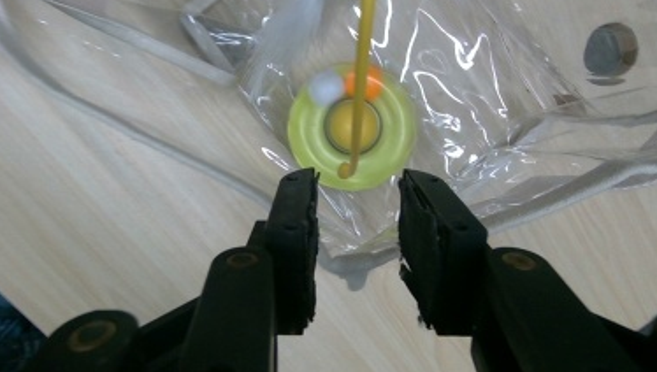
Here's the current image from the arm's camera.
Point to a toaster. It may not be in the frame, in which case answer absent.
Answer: absent
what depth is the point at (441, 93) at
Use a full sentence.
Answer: The point at (441, 93) has a depth from the camera of 0.310m.
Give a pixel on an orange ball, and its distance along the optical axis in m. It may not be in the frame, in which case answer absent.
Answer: (376, 79), 0.262m
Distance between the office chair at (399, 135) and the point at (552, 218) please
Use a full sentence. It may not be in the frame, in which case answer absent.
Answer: absent
